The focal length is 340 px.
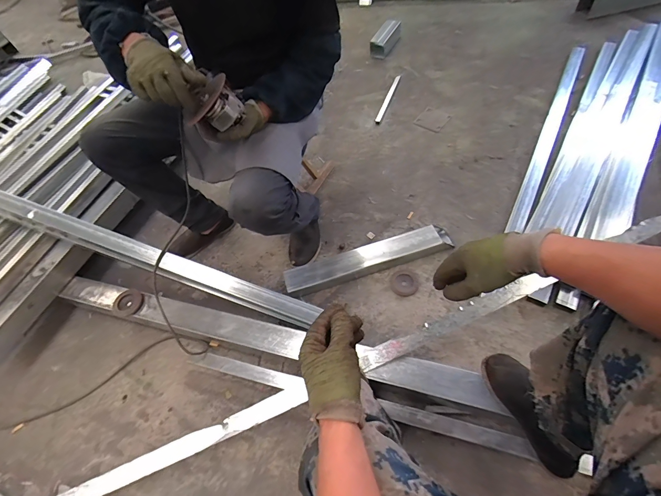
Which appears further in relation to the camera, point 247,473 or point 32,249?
point 32,249

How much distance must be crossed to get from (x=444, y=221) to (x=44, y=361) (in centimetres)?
134.9

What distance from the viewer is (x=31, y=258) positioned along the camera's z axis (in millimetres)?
1045

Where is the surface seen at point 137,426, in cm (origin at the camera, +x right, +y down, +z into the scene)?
(-52.1, 48.4, 91.3)

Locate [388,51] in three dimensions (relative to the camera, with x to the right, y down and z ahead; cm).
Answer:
(27.9, -95.4, 163.7)

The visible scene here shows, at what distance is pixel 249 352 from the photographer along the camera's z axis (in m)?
0.98

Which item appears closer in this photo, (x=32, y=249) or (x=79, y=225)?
(x=79, y=225)

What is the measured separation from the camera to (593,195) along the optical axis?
1.15 meters

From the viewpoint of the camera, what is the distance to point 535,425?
654mm

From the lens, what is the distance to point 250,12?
0.71 meters

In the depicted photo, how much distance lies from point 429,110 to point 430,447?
1262 mm

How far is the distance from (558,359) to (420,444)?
385 millimetres

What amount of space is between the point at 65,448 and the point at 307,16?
1.23 m

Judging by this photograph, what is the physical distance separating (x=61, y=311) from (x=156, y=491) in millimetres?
683

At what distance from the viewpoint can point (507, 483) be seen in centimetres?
75.9

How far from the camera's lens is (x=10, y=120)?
1636mm

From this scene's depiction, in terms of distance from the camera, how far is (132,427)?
0.92 meters

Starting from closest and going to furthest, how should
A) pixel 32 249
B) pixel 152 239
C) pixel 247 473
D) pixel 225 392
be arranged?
1. pixel 247 473
2. pixel 225 392
3. pixel 32 249
4. pixel 152 239

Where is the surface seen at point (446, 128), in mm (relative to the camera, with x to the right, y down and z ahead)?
(475, -487, 1377)

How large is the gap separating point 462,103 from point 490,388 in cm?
120.3

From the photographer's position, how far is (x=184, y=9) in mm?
732

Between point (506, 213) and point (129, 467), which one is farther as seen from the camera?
point (506, 213)

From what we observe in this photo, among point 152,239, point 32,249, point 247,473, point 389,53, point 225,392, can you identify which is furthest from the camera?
point 389,53
